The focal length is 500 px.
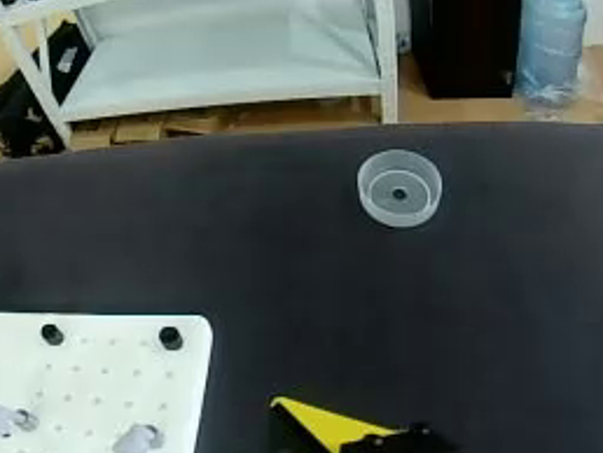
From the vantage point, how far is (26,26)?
8.051 ft

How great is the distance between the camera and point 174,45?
67.01 inches

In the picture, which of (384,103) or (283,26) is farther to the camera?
(283,26)

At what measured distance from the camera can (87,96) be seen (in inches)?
61.49

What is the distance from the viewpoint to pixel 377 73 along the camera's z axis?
146.0cm

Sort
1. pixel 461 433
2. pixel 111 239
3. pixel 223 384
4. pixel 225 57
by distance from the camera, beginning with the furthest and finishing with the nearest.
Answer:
pixel 225 57 > pixel 111 239 > pixel 223 384 > pixel 461 433

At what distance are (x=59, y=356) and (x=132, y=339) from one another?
0.159 feet

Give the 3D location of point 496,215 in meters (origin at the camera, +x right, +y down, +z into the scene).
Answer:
(0.142, -0.008, 0.333)

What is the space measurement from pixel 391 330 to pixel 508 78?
4.824 ft

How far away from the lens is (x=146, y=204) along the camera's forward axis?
14.36 inches

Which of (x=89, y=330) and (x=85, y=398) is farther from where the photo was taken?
(x=89, y=330)

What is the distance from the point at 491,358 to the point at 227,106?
1.507 meters

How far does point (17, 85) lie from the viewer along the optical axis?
1.697 meters

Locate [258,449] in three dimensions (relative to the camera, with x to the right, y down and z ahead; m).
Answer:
(-0.016, 0.116, 0.242)

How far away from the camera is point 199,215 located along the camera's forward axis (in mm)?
352

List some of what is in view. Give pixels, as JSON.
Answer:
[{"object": "small clear dish", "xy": [396, 185]}]

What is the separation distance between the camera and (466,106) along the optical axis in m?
1.560

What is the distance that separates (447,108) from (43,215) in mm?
1441
